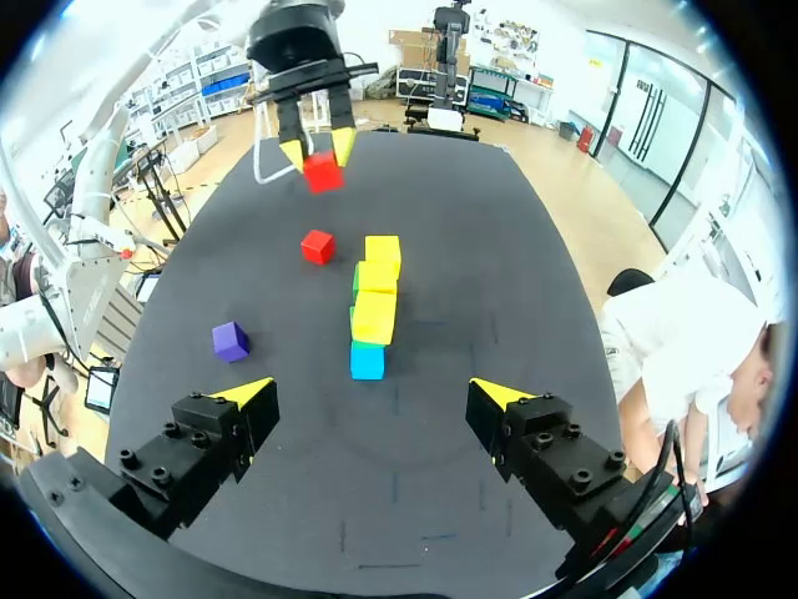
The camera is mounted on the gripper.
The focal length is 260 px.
Input: If the yellow cube at (375, 308) were exchanged with the purple cube at (231, 343), would the yellow cube at (375, 308) have to travel leftward in the camera's view?
A: no
B: yes
Output: B
Input: Suppose a haze effect is added that grows stronger toward the bottom of the picture; which of the blue cube at (367, 356) or the red cube at (317, 243) looks hazier?
A: the red cube
B: the blue cube
Output: B
Input: To shift the view from the purple cube at (231, 343) toward the blue cube at (367, 356), should the camera pan left or right?
A: left
B: right
Output: B
Input: Sorting the red cube at (317, 243) and the blue cube at (367, 356) by pixel row counted from the top, largest first, which ends up first in the list: the blue cube at (367, 356) or the red cube at (317, 243)?
A: the blue cube
B: the red cube
Output: A
Input: Using a depth slice that isolates whichever of the yellow cube at (375, 308) and the red cube at (317, 243) is nearer, would the slice contain the red cube at (317, 243)?
A: no
B: yes
Output: A
